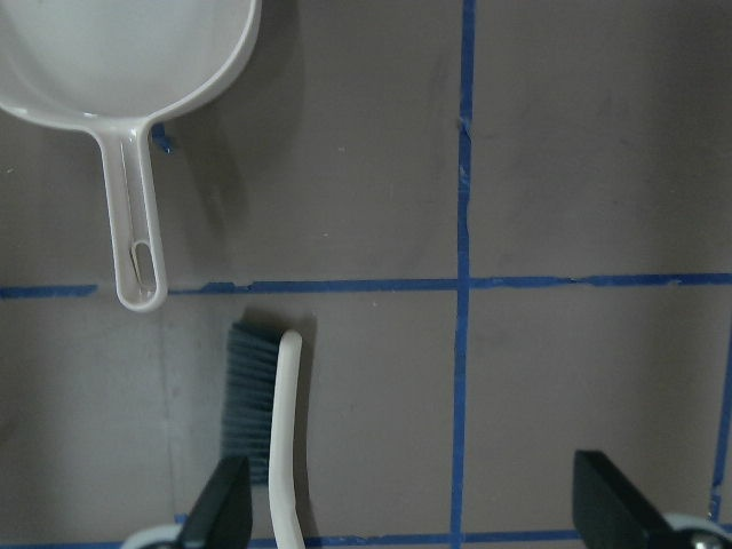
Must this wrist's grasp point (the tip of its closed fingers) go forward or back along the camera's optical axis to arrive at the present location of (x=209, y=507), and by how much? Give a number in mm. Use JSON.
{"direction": "back", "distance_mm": 42}

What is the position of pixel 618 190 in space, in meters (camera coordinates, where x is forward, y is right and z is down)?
(0.452, 0.212, -0.072)

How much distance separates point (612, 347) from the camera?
47.6cm

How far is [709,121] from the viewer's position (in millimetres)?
444

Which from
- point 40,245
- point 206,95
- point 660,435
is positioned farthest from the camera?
point 660,435

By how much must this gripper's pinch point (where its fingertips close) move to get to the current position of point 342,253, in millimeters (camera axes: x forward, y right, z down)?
(294, -34, -76)

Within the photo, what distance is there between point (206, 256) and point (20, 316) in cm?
17.0

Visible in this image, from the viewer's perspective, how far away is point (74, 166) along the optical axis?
0.437 metres

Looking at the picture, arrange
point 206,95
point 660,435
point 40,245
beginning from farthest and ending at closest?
point 660,435 > point 40,245 > point 206,95

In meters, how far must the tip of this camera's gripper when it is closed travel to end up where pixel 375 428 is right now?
0.333

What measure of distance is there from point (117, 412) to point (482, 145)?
0.393 meters

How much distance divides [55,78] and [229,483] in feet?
1.377

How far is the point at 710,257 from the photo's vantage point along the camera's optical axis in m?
0.464

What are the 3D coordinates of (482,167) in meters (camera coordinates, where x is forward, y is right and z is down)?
(0.445, 0.095, -0.090)

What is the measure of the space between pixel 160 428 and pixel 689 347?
48.1 cm

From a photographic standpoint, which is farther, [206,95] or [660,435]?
[660,435]

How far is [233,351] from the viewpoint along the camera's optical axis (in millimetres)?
461

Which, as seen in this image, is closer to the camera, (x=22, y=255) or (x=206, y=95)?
(x=206, y=95)

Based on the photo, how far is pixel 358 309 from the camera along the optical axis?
0.463 m

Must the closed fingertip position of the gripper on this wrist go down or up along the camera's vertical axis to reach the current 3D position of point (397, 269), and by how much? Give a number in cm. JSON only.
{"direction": "up", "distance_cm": 6.2}

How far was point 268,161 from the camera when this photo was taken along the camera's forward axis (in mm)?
440

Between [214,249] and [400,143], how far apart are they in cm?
18.0

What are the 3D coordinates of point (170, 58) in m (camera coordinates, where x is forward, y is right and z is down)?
(0.423, -0.157, -0.172)

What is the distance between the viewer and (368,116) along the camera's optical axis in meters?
0.436

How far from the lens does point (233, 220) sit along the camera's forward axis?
17.62 inches

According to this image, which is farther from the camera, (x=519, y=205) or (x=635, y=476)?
(x=635, y=476)
